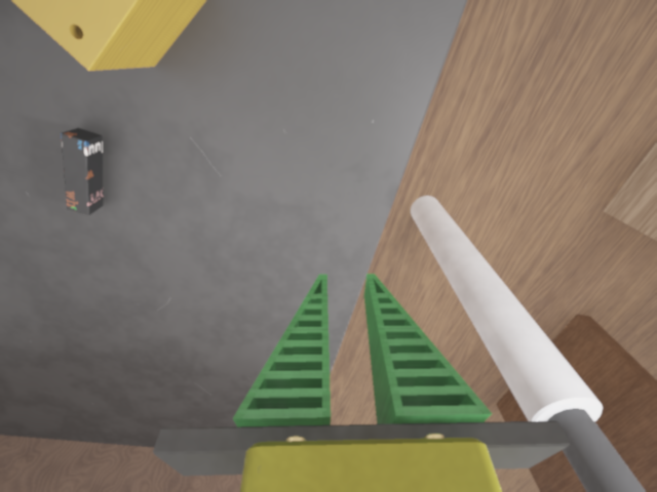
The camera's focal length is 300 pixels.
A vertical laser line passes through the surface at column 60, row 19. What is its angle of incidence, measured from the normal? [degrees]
0°
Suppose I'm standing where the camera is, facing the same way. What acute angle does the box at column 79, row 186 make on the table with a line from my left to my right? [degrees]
69°
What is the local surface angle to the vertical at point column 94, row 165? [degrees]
0°
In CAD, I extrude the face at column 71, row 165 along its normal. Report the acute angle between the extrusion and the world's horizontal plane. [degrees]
90°
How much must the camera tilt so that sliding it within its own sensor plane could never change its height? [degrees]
32°
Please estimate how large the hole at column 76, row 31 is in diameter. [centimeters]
0.6 centimeters
